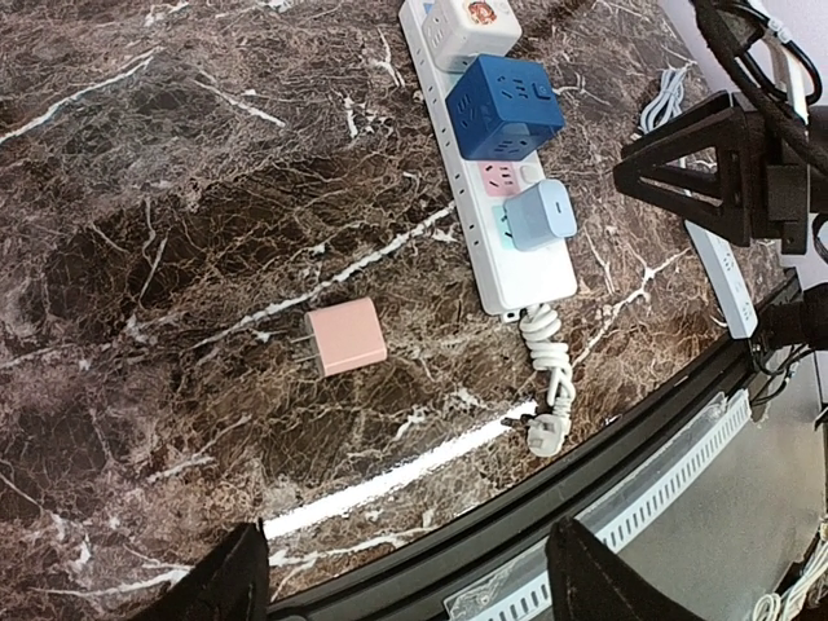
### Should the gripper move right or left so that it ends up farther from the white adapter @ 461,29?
Left.

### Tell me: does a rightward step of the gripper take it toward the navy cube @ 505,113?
Yes.

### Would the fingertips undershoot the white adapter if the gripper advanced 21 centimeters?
Yes.

